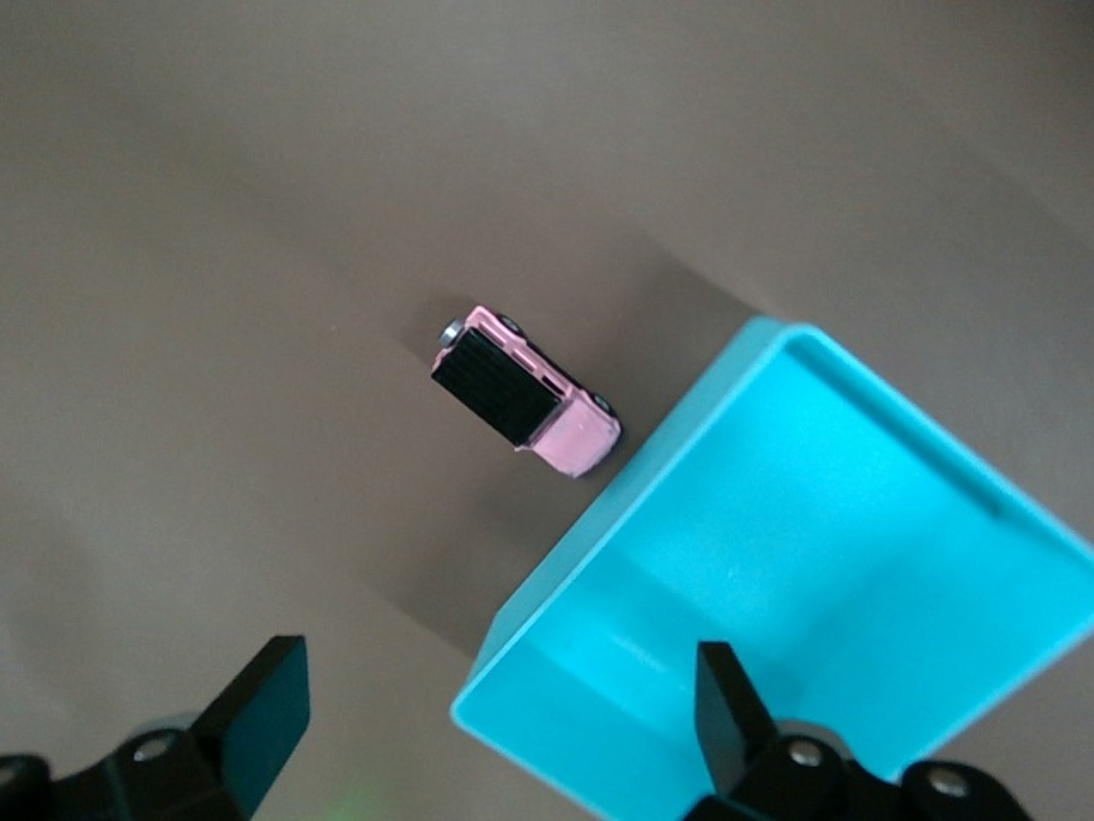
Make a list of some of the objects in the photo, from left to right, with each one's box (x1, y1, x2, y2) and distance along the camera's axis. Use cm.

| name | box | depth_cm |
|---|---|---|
| pink toy car | [432, 306, 622, 477] | 39.9 |
| blue plastic bin | [453, 318, 1094, 819] | 46.4 |

